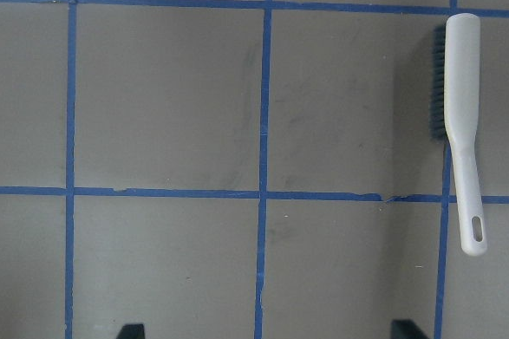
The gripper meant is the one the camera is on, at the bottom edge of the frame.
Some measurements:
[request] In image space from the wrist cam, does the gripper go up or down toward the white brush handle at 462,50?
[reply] Nudge it up.
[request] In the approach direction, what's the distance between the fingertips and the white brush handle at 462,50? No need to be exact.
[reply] 317 mm.
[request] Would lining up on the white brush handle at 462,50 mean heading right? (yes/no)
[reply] yes
